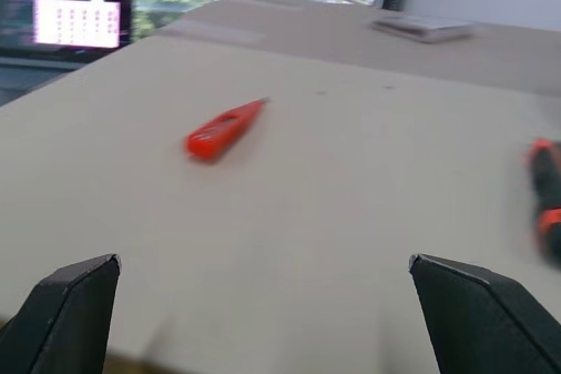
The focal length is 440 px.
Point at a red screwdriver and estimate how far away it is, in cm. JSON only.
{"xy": [225, 129], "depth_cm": 25.1}
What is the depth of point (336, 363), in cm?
13.5
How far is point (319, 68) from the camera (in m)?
0.394
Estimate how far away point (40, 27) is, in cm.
80.0
